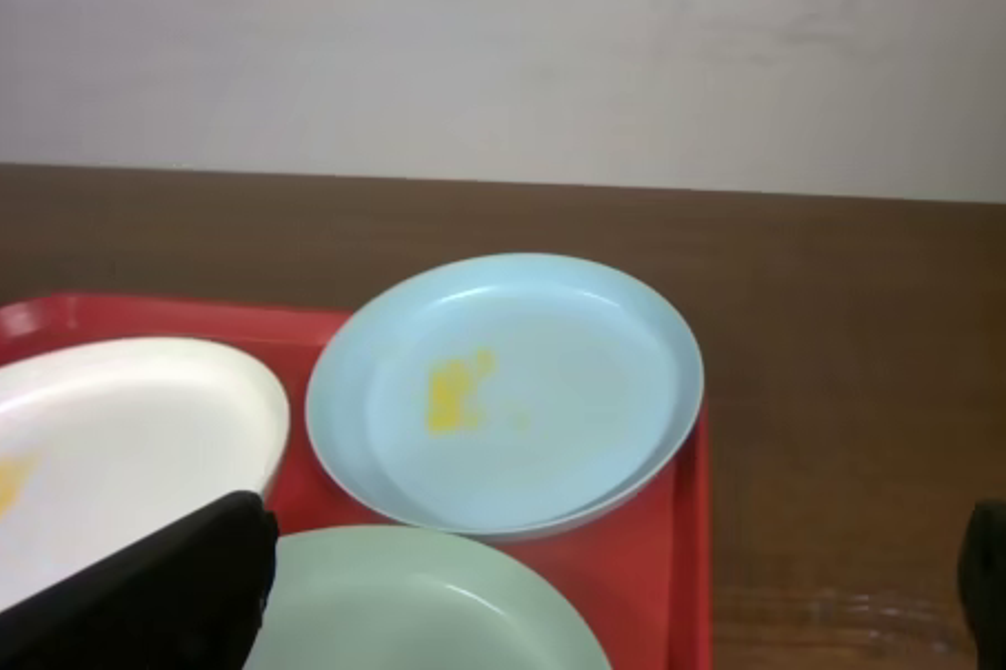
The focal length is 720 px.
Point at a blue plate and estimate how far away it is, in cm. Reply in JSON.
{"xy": [509, 380], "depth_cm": 36.8}
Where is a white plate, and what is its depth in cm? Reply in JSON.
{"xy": [83, 444], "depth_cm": 33.1}
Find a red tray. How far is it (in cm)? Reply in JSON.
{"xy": [627, 566], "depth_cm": 28.6}
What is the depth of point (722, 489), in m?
0.325
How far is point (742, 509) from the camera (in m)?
0.316
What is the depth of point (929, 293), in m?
0.477
